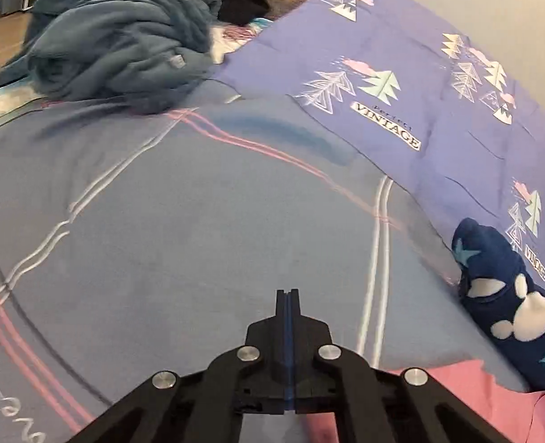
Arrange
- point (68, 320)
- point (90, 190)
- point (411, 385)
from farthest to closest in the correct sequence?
point (90, 190) → point (68, 320) → point (411, 385)

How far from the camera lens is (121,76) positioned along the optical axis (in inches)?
13.92

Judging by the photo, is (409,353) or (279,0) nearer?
(409,353)

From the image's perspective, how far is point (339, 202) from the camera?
307 mm

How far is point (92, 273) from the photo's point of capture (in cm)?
20.5

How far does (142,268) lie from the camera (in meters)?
0.212

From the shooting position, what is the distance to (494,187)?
528mm

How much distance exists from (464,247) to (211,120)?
36.3 cm

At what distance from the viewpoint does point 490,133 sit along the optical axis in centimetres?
58.1

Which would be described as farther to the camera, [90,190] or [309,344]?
[90,190]

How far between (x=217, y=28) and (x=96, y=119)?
1.405 ft

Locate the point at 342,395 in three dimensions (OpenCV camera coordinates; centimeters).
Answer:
(1.7, 4.5, 5.9)

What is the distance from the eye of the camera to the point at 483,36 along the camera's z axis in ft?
2.014

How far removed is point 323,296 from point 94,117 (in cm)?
42.2

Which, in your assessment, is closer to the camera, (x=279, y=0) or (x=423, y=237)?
(x=423, y=237)

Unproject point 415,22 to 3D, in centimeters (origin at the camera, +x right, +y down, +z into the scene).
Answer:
(45.4, -66.2, 64.4)

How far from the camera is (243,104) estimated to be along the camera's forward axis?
387 millimetres

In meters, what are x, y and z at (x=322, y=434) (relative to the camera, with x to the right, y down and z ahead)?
(0.027, 0.126, 0.126)

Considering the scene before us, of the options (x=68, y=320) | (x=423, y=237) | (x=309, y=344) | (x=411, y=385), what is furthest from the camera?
(x=423, y=237)

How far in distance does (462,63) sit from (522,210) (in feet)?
1.634

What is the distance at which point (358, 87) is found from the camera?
0.582m

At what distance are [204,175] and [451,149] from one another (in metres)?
0.576

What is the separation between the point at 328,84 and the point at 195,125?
1.175ft
